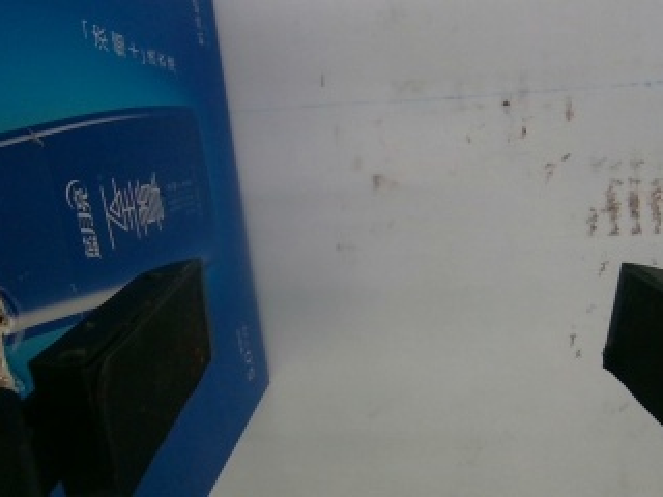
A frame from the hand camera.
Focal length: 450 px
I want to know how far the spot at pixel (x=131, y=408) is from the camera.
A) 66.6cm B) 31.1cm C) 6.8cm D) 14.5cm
C

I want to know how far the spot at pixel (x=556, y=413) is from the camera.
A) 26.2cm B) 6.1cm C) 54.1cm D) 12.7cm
A

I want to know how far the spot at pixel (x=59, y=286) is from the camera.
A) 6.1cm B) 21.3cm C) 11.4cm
C

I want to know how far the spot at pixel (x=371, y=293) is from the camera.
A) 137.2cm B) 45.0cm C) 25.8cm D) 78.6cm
C

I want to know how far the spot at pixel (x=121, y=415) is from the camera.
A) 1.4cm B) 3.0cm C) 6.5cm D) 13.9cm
C

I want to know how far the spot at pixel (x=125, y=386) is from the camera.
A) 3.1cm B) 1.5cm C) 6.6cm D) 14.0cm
C

